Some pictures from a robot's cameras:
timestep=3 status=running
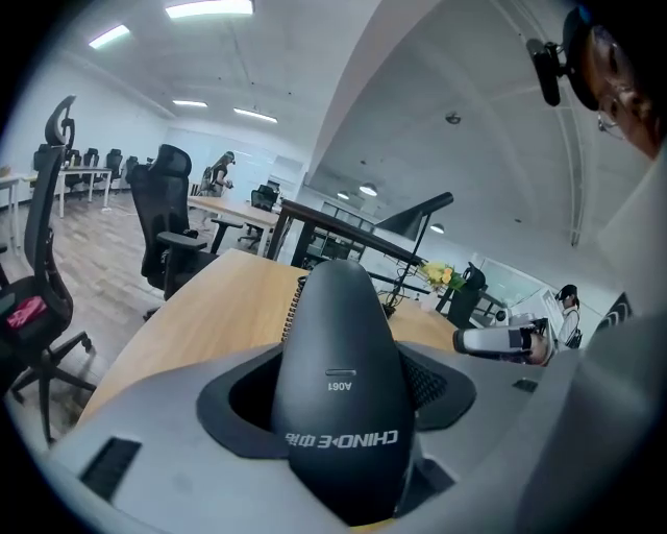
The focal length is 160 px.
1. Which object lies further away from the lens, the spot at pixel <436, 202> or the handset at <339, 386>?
the spot at pixel <436, 202>
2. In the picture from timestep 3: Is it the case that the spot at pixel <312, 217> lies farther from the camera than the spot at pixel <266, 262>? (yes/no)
yes
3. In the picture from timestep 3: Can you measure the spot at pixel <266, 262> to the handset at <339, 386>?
24.2 inches
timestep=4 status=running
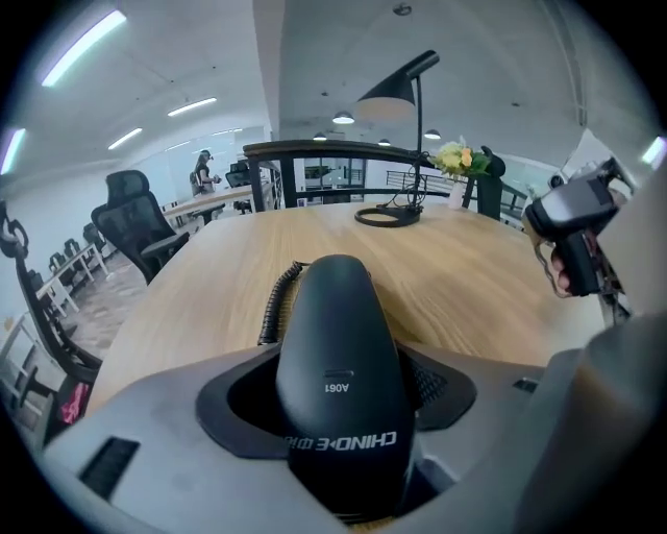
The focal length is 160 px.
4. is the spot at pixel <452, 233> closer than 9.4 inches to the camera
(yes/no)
no
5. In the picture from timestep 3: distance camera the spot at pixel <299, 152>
165.1 inches
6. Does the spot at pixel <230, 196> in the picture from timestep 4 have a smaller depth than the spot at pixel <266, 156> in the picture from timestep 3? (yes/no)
yes
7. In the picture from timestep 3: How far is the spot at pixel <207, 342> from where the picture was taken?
8.1 inches
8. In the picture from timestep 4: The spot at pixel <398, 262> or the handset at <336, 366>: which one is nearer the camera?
the handset at <336, 366>
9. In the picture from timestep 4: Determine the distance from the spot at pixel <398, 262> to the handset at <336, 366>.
7.5 inches
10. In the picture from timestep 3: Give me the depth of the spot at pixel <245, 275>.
17.7 inches
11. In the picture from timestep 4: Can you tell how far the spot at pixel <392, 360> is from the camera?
3.1 inches
